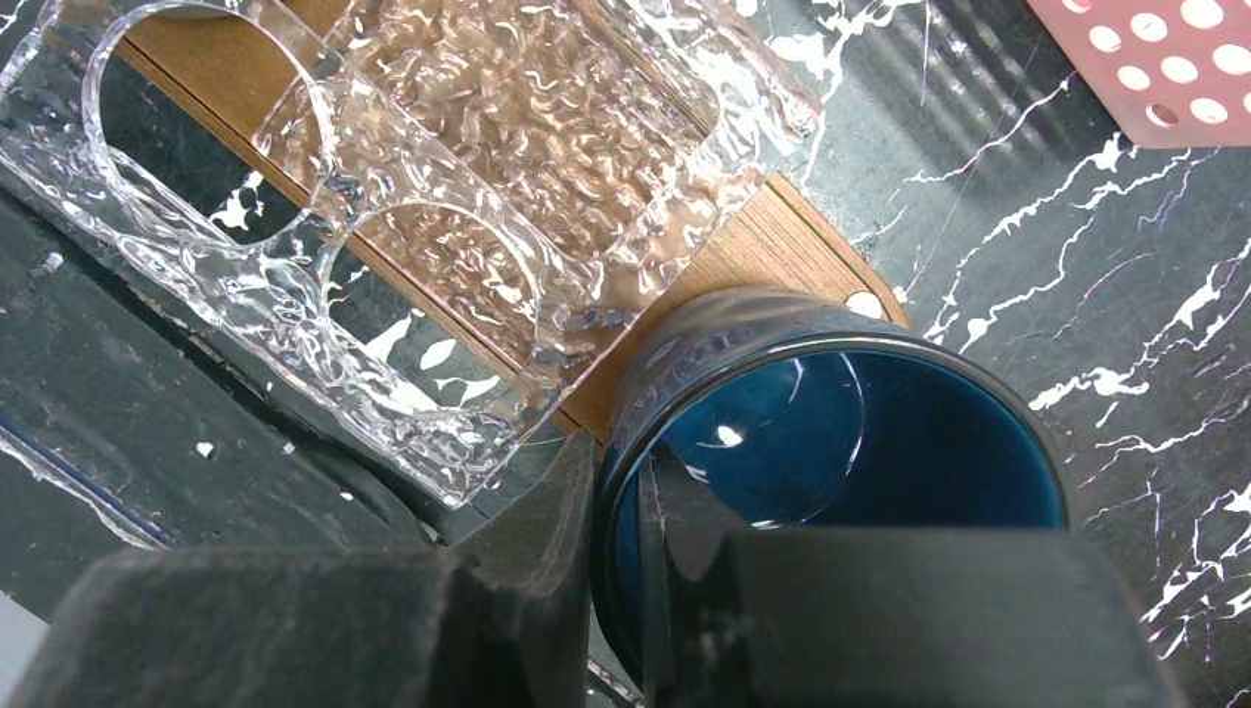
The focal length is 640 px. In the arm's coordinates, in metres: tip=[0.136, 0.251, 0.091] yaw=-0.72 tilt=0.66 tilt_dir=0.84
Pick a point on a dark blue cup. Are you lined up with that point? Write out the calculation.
Dark blue cup: at (840, 427)
Going straight down, the gripper lands at: (596, 381)
Offset right in the image ≈ 0.072 m
Offset up in the image ≈ -0.010 m
Image right, in the arm's axes = (cos(yaw), sin(yaw)) = (cos(-0.72), sin(-0.72)) = (0.752, -0.659)
Image up, in the arm's axes = (-sin(yaw), cos(yaw)) = (0.659, 0.752)
Move = offset right * image right + offset up * image up = 0.072 * (0.752, -0.659) + (-0.010) * (0.659, 0.752) = (0.048, -0.055) m
Goal = tip + move = (0.136, 0.251) + (0.048, -0.055) = (0.184, 0.196) m
Length of the move = sqrt(0.048^2 + (-0.055)^2) = 0.073 m
Lined up (within 0.02 m)? 0.073 >= 0.02, so no
